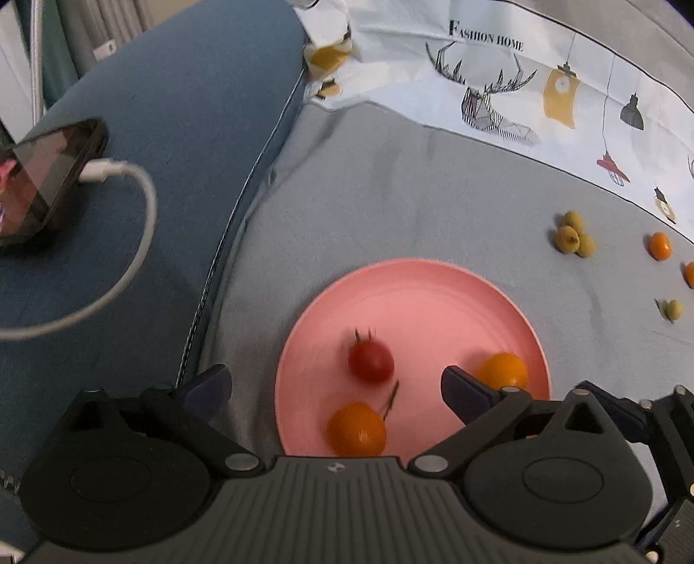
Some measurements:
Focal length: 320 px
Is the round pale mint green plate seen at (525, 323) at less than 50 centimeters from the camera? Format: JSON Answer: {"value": null}
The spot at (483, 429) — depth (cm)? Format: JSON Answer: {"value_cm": 7.1}
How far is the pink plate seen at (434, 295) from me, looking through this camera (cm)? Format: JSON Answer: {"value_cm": 24.2}
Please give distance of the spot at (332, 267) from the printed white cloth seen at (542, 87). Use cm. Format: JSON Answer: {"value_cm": 47.4}
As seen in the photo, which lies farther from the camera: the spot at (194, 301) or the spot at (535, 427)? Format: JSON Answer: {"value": "spot at (194, 301)"}
